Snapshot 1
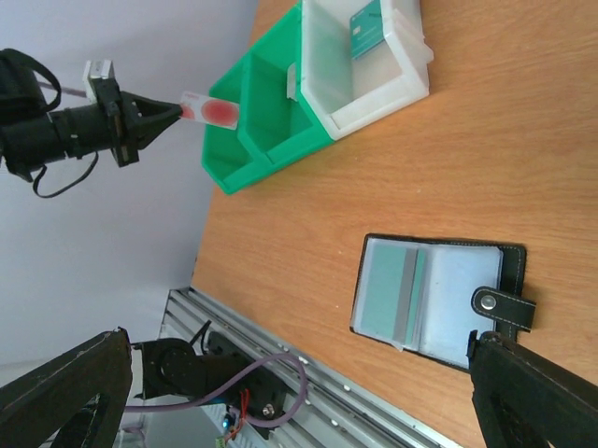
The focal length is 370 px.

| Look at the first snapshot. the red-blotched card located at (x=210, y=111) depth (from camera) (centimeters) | 52 |
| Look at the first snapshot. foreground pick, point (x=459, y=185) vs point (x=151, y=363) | point (x=459, y=185) |
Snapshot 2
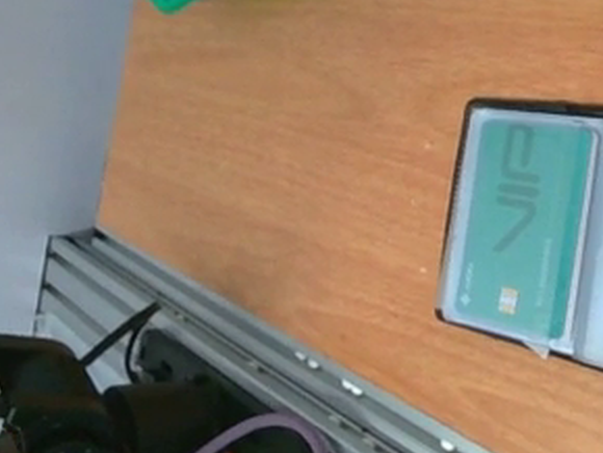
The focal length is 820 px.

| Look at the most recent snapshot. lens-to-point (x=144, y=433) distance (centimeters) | 47 |
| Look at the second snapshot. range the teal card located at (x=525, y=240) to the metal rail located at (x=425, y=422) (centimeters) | 11 |
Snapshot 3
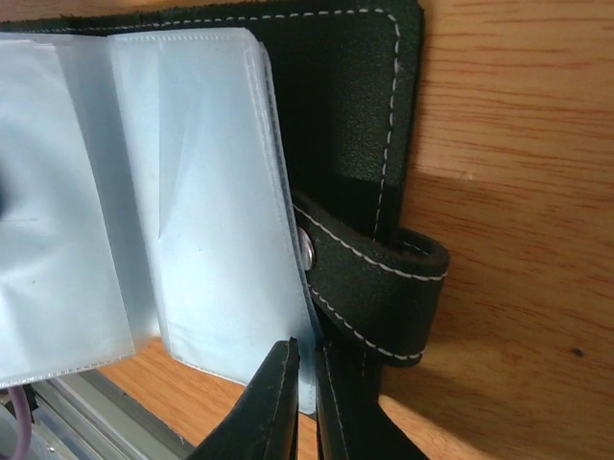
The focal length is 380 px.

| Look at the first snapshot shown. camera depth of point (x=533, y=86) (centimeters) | 29 |
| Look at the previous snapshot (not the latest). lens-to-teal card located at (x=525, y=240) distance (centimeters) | 33 |
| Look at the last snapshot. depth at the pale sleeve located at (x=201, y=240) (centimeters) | 10 |
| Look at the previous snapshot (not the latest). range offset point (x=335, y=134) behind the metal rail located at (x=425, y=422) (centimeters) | 6 |
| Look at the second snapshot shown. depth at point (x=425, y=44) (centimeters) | 40 |
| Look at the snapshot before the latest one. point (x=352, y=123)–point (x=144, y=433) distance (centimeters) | 21 |
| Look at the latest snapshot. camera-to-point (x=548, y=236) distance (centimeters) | 6 |
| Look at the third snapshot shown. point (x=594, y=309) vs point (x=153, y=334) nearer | point (x=594, y=309) |
